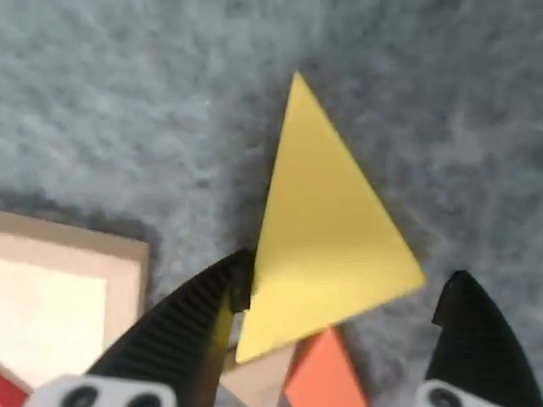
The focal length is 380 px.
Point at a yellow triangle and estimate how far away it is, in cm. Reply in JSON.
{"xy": [327, 230], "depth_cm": 10.1}
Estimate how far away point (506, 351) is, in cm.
8.2
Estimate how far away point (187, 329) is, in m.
0.089
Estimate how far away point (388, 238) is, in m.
0.100
